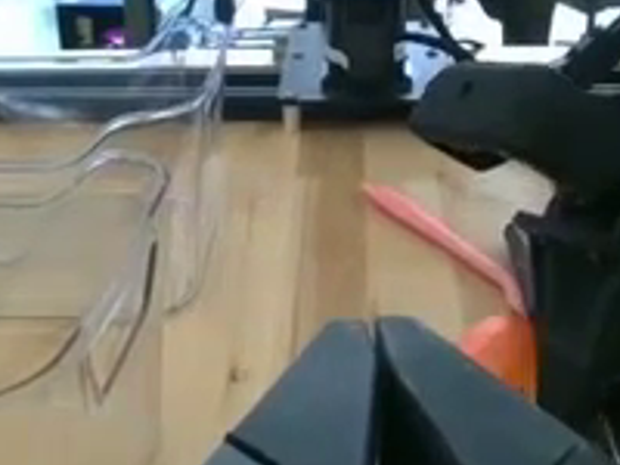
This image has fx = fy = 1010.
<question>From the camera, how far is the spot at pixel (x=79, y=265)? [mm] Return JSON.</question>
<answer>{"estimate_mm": 531}</answer>
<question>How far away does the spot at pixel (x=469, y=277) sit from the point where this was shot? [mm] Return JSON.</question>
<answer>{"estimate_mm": 512}</answer>
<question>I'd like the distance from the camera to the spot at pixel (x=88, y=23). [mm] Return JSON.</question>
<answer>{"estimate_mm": 2514}</answer>
